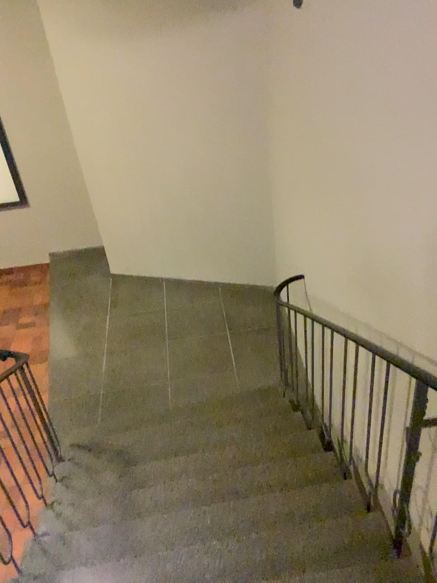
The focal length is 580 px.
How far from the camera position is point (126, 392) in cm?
493

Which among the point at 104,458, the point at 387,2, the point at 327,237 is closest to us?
the point at 387,2

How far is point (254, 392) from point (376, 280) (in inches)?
89.8

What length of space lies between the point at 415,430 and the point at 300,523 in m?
0.80

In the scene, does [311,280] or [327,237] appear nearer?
[327,237]

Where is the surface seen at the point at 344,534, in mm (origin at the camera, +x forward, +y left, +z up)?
(2422, -535, -1032)

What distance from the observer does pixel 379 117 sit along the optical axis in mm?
2160

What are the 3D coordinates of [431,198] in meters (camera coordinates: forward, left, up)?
(1.78, -0.66, 0.29)

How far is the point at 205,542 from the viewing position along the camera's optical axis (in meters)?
2.48

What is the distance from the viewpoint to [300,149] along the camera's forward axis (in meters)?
3.65

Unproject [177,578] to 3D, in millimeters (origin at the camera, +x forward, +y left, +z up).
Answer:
(2256, 159, -1128)

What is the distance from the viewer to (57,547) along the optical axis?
2.64 metres

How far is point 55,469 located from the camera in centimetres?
365

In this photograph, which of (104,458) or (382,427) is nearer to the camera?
(382,427)

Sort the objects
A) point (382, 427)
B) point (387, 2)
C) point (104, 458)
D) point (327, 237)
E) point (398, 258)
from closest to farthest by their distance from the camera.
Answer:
point (387, 2) < point (398, 258) < point (382, 427) < point (327, 237) < point (104, 458)

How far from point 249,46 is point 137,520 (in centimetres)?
359

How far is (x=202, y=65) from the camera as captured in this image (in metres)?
4.97

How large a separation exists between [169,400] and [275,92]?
248 centimetres

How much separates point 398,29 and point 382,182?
566 millimetres

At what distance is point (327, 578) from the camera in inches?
84.1

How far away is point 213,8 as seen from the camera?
4.52 metres

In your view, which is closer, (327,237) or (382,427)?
(382,427)

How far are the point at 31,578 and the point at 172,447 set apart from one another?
1.40 meters
